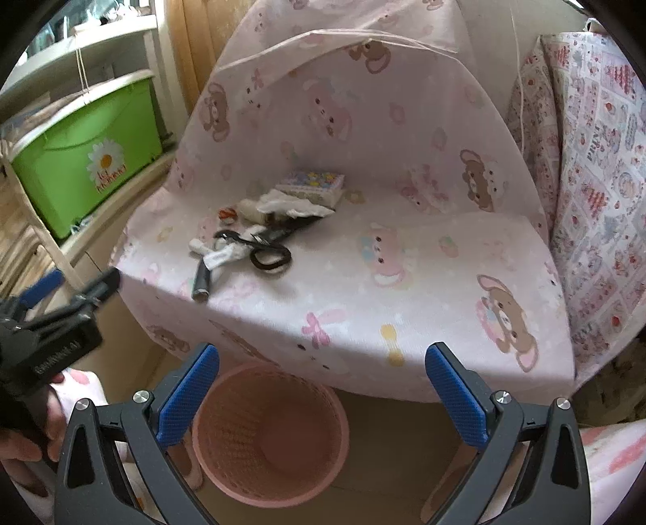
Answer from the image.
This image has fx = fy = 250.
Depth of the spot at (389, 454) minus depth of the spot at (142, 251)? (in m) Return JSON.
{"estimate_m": 0.137}
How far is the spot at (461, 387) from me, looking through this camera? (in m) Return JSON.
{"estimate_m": 0.072}
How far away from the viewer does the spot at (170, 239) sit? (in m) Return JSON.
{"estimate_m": 0.287}
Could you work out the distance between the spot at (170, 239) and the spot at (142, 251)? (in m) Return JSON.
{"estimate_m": 0.051}
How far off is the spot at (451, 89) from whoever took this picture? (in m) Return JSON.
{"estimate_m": 0.207}
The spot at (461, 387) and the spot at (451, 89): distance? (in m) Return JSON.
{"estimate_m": 0.311}
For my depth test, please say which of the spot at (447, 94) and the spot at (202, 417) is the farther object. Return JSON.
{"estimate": "spot at (202, 417)"}
